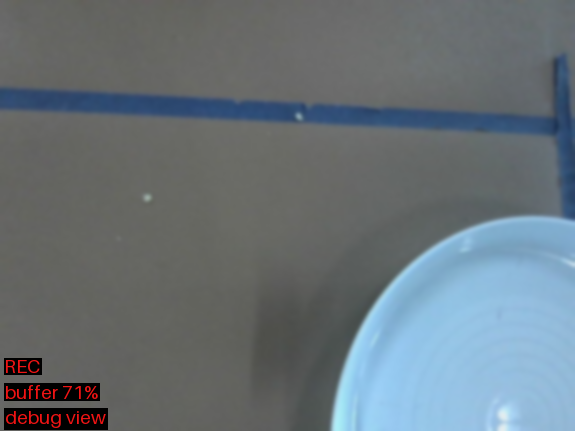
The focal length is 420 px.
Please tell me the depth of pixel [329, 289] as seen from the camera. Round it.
0.19 meters.

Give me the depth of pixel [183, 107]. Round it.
0.19 meters.

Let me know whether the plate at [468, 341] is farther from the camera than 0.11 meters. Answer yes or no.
Yes.

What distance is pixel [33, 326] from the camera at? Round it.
0.17 meters.

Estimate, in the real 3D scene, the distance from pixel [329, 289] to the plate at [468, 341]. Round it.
0.07 meters.

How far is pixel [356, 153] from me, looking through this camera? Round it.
0.20 meters.

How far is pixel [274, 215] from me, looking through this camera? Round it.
0.19 meters.

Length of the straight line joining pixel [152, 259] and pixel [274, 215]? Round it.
0.06 meters.

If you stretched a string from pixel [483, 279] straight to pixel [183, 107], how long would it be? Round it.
0.16 meters.

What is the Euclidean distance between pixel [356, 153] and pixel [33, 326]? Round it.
0.16 meters.

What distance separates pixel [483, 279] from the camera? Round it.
0.19 meters.

